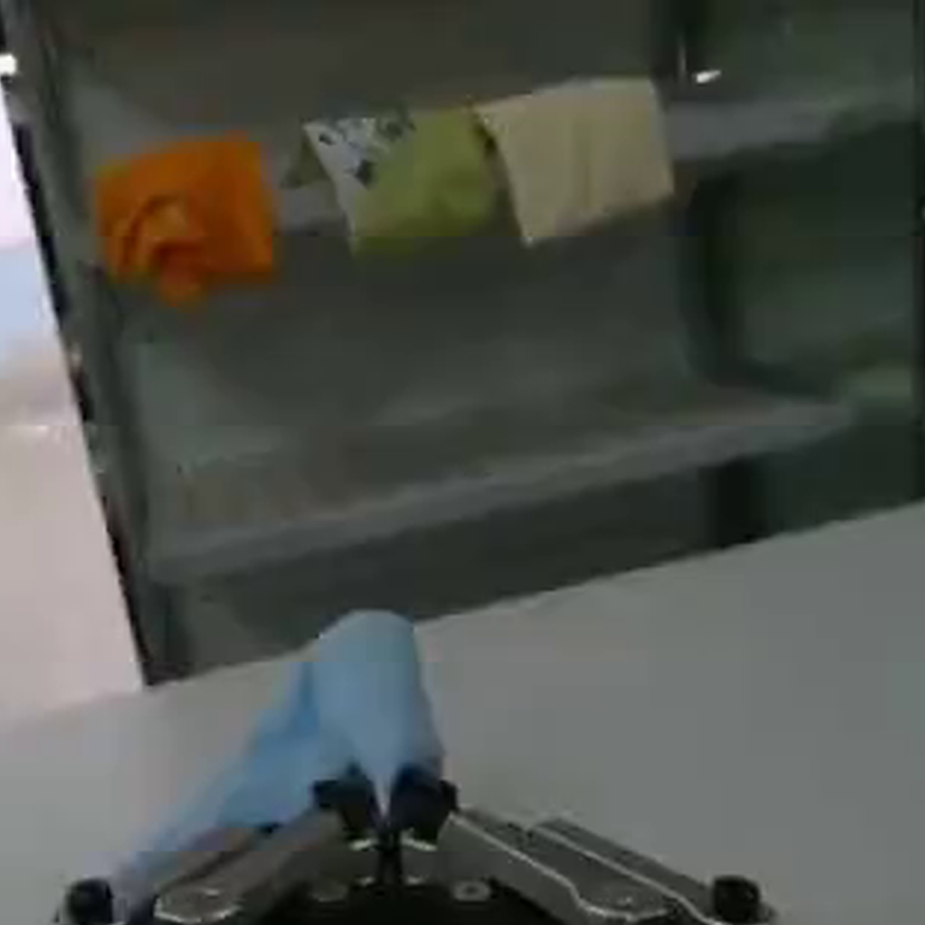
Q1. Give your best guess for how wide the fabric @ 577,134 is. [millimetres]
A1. 189 mm

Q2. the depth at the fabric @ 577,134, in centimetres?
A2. 108 cm

